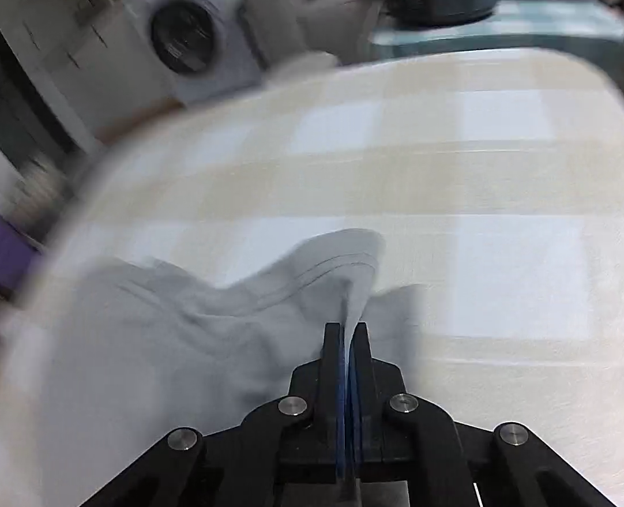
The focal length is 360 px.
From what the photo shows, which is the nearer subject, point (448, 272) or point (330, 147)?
point (448, 272)

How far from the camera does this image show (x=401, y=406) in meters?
0.078

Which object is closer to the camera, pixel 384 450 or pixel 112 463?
pixel 384 450

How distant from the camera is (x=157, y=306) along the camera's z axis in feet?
0.828

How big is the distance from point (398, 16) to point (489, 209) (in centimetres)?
71.5

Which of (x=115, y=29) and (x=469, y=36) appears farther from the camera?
(x=115, y=29)

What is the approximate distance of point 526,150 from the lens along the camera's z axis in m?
0.206

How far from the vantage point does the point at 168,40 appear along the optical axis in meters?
1.673

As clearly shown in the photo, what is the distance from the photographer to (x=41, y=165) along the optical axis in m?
1.269

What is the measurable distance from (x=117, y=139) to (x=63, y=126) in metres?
0.549

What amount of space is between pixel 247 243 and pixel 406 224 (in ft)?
0.395

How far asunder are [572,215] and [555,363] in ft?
0.301

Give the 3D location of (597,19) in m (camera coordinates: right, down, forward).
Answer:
(0.626, -0.530, 0.461)

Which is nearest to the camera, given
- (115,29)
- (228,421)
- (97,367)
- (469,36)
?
(228,421)

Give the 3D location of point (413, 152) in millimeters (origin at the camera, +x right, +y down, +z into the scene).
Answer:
(74, -75, 247)

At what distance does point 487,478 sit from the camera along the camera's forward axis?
61 millimetres

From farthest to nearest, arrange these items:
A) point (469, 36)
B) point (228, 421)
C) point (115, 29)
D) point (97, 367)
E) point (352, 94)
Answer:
point (115, 29), point (469, 36), point (352, 94), point (97, 367), point (228, 421)

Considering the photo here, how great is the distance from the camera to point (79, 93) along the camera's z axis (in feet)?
6.933

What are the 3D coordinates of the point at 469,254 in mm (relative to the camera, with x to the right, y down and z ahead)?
(85, 1, 179)

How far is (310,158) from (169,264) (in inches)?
6.01

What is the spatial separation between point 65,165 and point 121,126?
24.50 inches

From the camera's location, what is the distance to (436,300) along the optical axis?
0.172 meters

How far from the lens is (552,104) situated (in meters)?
0.223
